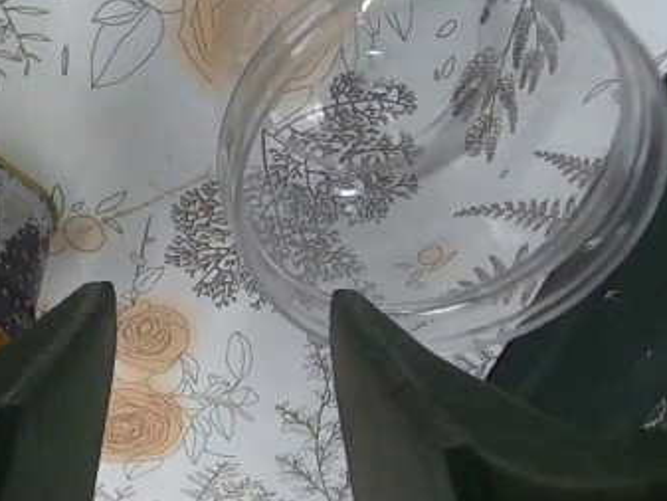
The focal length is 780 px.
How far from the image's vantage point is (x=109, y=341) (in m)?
0.141

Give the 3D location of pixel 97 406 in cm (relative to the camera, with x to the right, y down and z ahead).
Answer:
(-4.0, 2.7, 12.9)

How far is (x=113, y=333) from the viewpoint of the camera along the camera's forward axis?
0.148 metres

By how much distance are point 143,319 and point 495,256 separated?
108mm

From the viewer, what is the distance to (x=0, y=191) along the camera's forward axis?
0.186 metres

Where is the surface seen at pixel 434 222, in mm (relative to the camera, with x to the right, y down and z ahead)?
(28, -8, 230)

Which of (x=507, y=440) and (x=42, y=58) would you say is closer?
(x=507, y=440)

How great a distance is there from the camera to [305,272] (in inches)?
9.21

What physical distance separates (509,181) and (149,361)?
0.123 meters

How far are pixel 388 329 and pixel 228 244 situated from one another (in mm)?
111

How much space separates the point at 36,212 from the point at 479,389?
137 mm

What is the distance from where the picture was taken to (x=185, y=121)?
0.198 m

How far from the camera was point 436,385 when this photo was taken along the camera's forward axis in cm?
9.8

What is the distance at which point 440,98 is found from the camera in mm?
206

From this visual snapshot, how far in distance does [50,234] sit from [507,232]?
5.17 inches

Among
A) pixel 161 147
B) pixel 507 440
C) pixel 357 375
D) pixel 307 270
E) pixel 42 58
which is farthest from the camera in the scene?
pixel 307 270

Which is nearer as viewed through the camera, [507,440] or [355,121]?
[507,440]

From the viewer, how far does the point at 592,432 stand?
29.9 cm

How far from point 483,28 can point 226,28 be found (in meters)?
0.064

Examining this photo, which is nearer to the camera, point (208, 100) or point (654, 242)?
point (208, 100)

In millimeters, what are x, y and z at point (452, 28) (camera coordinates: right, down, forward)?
(29, -55, 195)

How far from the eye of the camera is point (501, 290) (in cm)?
25.0

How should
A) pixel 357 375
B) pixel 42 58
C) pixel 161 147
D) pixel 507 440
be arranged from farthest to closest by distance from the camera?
pixel 161 147 → pixel 42 58 → pixel 357 375 → pixel 507 440
